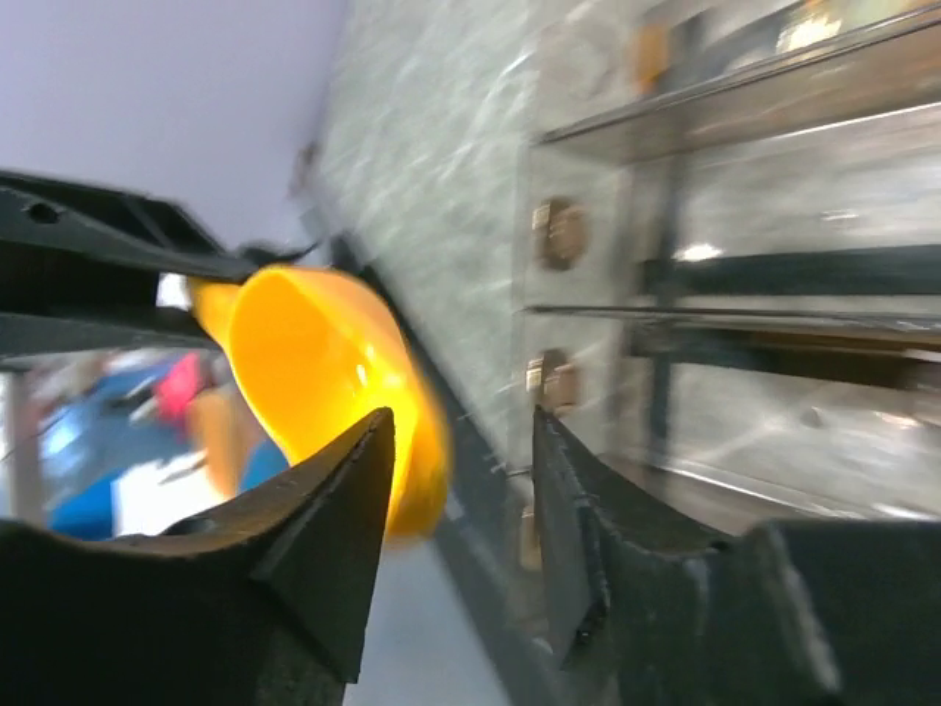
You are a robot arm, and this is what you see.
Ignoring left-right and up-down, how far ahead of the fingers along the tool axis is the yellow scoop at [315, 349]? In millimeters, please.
roughly 50mm
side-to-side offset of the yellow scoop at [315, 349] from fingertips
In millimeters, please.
54mm left
